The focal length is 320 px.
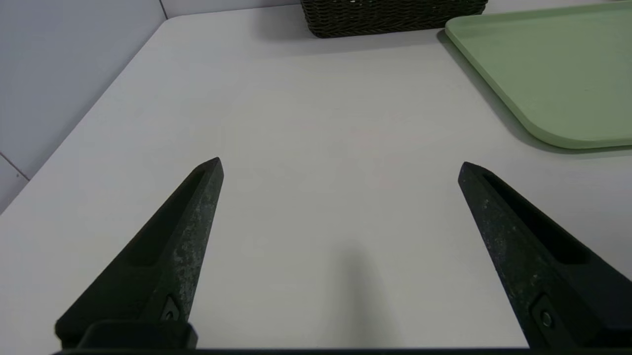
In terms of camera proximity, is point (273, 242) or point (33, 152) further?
point (33, 152)

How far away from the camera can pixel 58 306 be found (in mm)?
188

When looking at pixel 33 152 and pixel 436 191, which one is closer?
pixel 436 191

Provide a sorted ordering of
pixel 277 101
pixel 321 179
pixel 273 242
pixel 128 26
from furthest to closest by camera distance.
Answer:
pixel 128 26
pixel 277 101
pixel 321 179
pixel 273 242

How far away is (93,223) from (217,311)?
0.422ft

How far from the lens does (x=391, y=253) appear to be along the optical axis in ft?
0.640

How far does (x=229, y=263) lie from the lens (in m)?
0.199

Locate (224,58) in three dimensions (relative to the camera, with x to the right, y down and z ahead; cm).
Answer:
(-12.0, -16.0, 41.8)

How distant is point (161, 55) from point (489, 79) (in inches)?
16.39

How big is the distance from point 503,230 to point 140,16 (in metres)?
0.568

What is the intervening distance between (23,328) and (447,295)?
24.0 centimetres

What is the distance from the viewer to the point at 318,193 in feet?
0.769

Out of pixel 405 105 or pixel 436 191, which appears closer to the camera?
pixel 436 191

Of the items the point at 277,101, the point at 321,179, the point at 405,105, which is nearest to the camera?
the point at 321,179

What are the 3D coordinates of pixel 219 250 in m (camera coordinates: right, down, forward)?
(-0.062, 0.046, 0.206)

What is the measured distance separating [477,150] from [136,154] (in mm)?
293

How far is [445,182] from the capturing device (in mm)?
232

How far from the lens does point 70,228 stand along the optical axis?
230mm

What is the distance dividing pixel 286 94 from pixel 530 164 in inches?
9.09

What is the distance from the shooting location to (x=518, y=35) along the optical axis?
389mm

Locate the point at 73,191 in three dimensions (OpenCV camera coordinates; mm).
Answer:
(-198, 9, 258)

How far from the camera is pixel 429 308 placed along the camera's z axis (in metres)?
0.170

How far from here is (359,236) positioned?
0.206 metres
